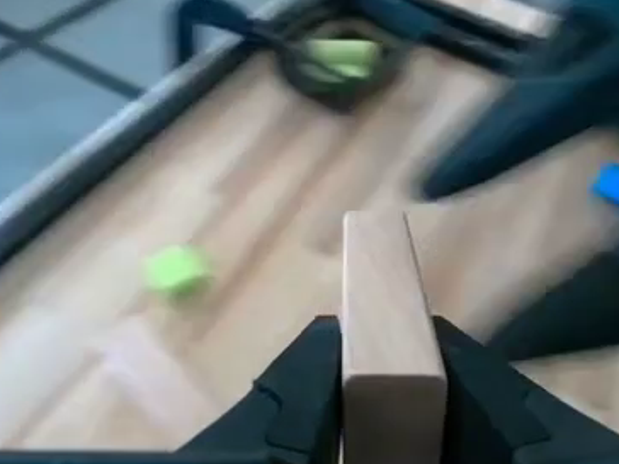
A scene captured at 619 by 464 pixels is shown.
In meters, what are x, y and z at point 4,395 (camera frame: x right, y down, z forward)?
(-0.180, 0.096, 0.327)

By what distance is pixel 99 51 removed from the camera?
6.571 ft

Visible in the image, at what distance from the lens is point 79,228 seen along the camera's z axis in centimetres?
41.1

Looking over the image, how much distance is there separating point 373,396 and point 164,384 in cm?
28.6

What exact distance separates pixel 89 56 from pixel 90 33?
0.149 m

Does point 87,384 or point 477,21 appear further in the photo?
point 477,21

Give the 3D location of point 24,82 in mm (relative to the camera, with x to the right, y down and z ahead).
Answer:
(-928, -487, 1842)

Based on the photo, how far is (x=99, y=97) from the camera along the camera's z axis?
183.5 cm

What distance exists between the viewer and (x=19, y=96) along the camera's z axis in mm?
1795

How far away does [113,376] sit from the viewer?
341mm

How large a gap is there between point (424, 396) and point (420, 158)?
1.453 ft

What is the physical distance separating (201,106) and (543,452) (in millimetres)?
494

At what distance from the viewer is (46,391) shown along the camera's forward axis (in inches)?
13.01

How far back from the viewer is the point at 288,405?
69mm

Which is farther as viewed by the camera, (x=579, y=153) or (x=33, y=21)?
(x=33, y=21)

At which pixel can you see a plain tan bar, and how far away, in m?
[390,362], 0.082 m

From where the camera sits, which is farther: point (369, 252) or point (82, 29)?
point (82, 29)

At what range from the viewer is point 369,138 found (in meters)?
0.515
